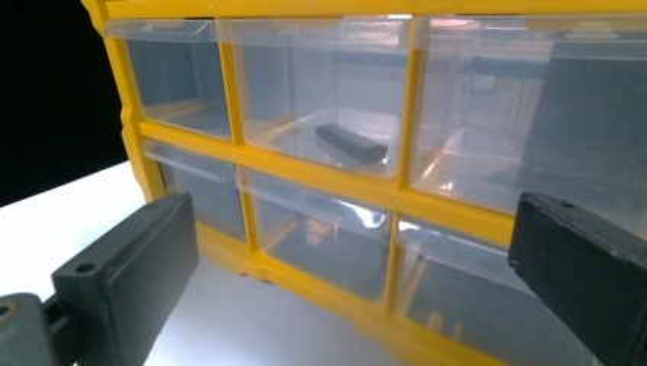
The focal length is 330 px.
depth from camera for the small black block located at (351, 142)
Answer in centimeters. Just the number. 18.5
Of the spot at (237, 313) and the spot at (417, 197), which one is farther from the camera? spot at (237, 313)
What is the depth value of the spot at (212, 232) (centimeters)? Just the number. 30.2
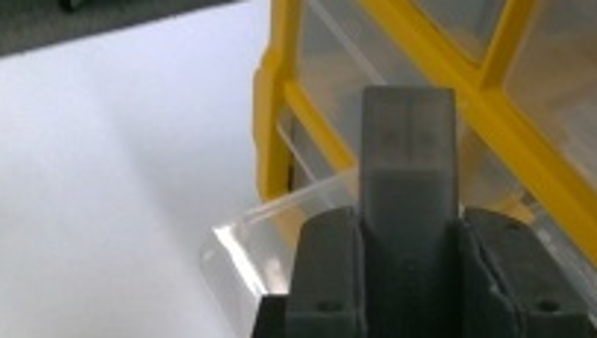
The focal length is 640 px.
depth from camera for the spot at (248, 257)
Answer in centimeters. Just the number. 18.2
Of the spot at (283, 180) and the small dark grey rectangular block located at (407, 254), which one is farther from the camera? spot at (283, 180)
What is the depth value of the spot at (489, 166) (centimeters)? Just the number. 21.8
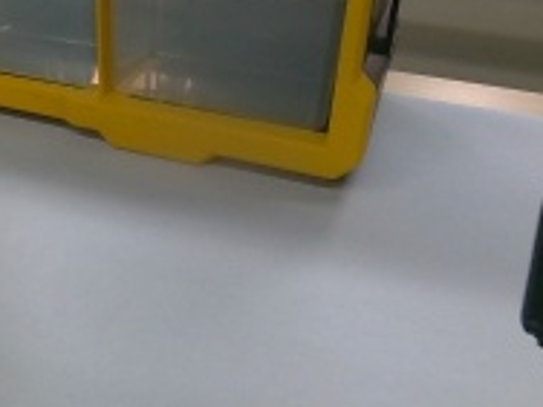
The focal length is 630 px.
depth from camera for the spot at (509, 18)
Answer in centimeters. Just the number. 136.9
Of the spot at (382, 275) and the spot at (232, 88), which one is farther from the camera? spot at (232, 88)
What is the depth value of the spot at (350, 50) (centimeters)? Just the number. 27.4
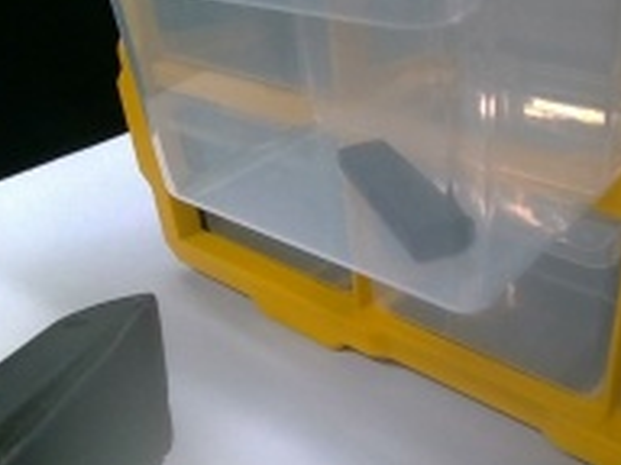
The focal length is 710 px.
depth from camera for the spot at (250, 146)
Answer in centimeters. Just the number. 18.7
Of the spot at (405, 437) and the spot at (444, 4), which one is farther from the camera? spot at (405, 437)
What is the depth value of the spot at (616, 269) (centimeters)? Just the number. 21.7
